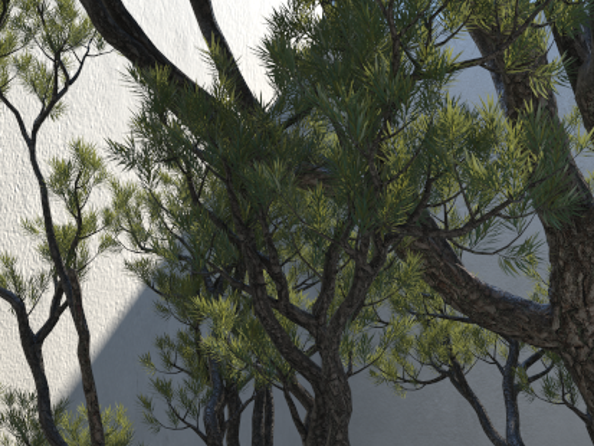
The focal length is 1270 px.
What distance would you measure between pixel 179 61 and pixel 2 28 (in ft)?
5.71

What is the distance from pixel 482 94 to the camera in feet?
16.9

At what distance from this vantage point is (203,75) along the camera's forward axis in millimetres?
4426

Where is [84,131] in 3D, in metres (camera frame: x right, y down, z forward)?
(-0.61, -0.26, 3.72)

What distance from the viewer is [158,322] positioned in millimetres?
4042

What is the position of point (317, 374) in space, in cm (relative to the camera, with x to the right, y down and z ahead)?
(3, 20, 168)

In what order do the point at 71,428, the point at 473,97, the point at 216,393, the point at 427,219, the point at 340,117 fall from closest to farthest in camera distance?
the point at 340,117 < the point at 427,219 < the point at 216,393 < the point at 71,428 < the point at 473,97

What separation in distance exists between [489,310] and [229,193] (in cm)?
63

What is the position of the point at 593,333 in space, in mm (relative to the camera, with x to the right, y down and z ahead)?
(460, 170, 1958)

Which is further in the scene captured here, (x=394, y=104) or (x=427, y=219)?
(x=427, y=219)

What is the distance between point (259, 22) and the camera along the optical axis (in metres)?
4.87

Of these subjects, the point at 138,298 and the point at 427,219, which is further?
the point at 138,298

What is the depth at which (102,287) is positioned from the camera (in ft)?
12.3

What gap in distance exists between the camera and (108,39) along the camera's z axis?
1.82m

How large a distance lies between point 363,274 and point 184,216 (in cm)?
30

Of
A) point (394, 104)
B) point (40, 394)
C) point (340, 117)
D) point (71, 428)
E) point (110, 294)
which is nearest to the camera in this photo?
point (340, 117)

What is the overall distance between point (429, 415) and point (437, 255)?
314 cm

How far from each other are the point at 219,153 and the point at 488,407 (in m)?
3.63

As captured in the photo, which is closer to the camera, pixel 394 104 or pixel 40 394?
pixel 394 104

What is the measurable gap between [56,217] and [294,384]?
1.91 m

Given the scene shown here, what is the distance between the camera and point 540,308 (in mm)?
2008

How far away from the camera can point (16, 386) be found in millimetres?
3334

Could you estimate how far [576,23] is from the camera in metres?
1.28
